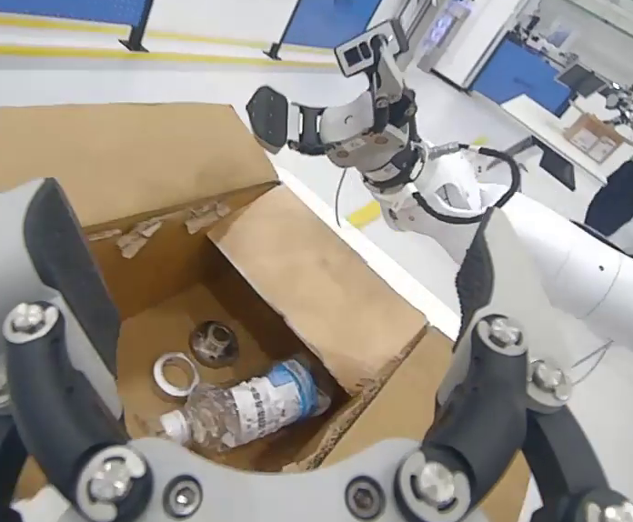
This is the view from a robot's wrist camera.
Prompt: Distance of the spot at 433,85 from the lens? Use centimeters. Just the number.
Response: 570.9

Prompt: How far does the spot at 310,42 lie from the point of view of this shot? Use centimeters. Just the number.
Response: 376.2

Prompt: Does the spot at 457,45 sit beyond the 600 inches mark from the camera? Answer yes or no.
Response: No.

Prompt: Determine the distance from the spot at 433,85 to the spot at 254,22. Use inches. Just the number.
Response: 135.1

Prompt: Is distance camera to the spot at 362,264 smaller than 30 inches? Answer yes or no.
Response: Yes.

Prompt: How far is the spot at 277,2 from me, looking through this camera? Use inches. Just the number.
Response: 118.9

